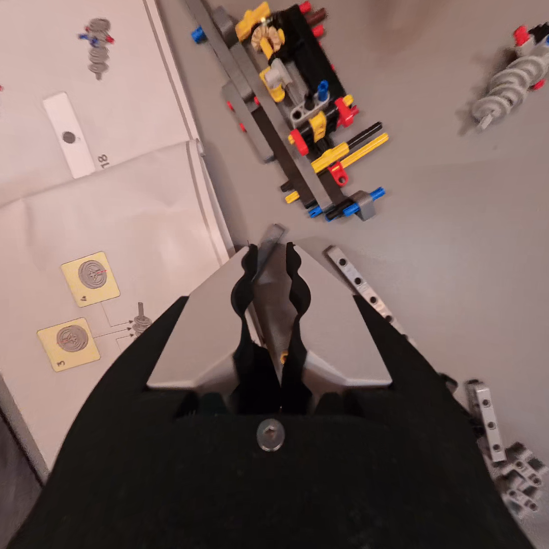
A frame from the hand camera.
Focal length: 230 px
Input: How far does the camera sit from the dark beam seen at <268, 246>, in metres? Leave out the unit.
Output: 0.156
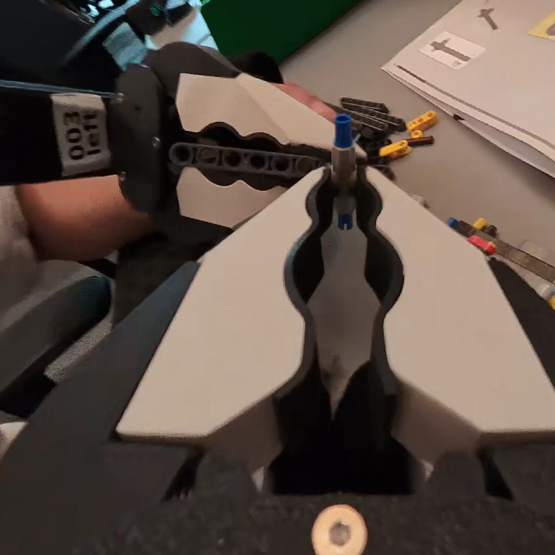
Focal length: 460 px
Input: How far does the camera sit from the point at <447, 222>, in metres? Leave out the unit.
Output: 0.259
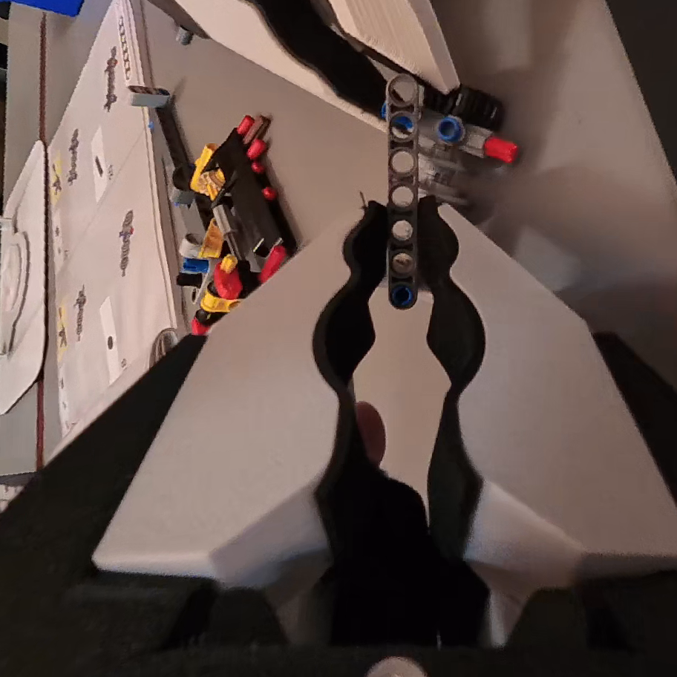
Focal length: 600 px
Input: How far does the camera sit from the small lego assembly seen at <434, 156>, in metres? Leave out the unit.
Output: 0.149
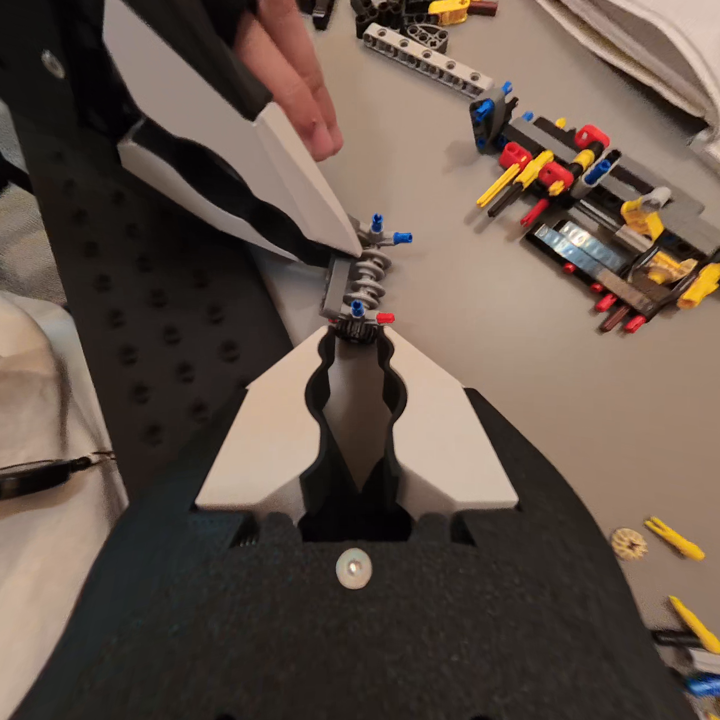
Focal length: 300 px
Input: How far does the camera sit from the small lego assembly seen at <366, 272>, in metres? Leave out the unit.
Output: 0.147
